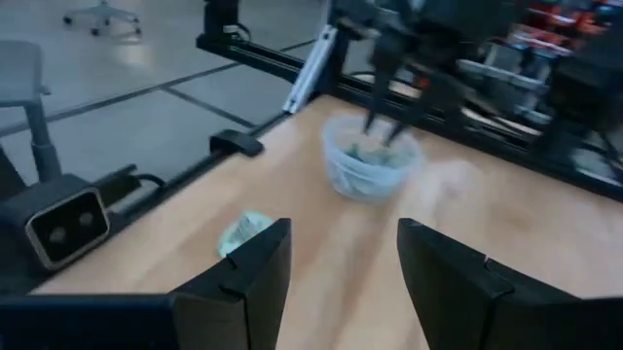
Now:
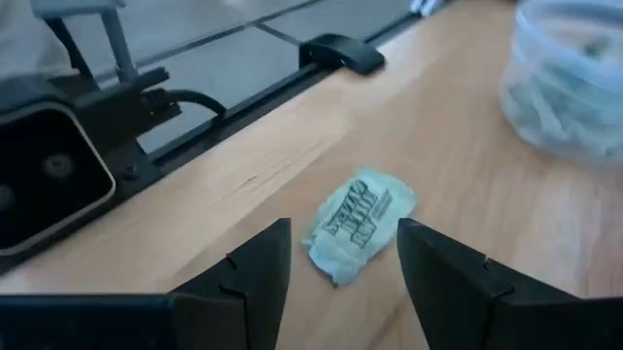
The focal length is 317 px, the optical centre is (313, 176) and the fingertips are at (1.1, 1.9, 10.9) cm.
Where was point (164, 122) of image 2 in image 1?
[132, 192]
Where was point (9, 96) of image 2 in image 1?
[72, 185]
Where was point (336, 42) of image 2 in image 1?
[233, 136]
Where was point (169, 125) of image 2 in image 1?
[133, 194]
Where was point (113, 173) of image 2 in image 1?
[108, 222]
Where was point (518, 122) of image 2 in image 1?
[334, 181]
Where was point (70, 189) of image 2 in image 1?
[88, 230]
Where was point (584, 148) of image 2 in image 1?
[365, 194]
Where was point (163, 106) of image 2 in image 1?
[132, 184]
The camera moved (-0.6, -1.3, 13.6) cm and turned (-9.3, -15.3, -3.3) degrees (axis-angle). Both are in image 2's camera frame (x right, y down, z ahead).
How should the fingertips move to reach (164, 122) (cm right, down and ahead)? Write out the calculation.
In image 1: (132, 192)
Lens distortion: small
With the camera's turn undone = (132, 192) rotated by (9.3, 15.3, 3.3) degrees = (232, 134)
Parallax in x = 232 - 164 = 68 px
Pixels from centre = 232 - 313 = -81 px
Depth = (focal length * move right - pixels from centre * move ahead) / parallax = (317 * (-0.6) - (-81) * 13.6) / 68 = (-190.2 - (-1101.6)) / 68 = 911.4 / 68 = 13.4 cm
Right of the camera = (x - centre x) * depth / focal length = (164 - 313) * 13.4 / 317 = -6.3 cm
Down from the camera = (y - centre y) * depth / focal length = (122 - 176) * 13.4 / 317 = -2.3 cm
Offset = (right, down, depth) - fingertips = (-6.3, -2.3, 13.4) - (1.1, 1.9, 10.9) = (-7.4, -4.2, 2.5) cm
Between the fingers? no
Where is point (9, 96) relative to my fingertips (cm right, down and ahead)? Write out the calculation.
In image 1: (72, 185)
Lens distortion: small
With the camera's turn undone = (72, 185) rotated by (9.3, 15.3, 3.3) degrees = (185, 126)
Parallax in x = 185 - 9 = 176 px
Pixels from centre = 185 - 313 = -128 px
Depth = (focal length * move right - pixels from centre * move ahead) / parallax = (317 * (-0.6) - (-128) * 13.6) / 176 = (-190.2 - (-1740.8)) / 176 = 1550.6 / 176 = 8.8 cm
Right of the camera: about -8.6 cm
Down from the camera: about -2.3 cm
Offset = (right, down, depth) - fingertips = (-8.6, -2.3, 8.8) - (1.1, 1.9, 10.9) = (-9.7, -4.2, -2.1) cm
Between the fingers? no
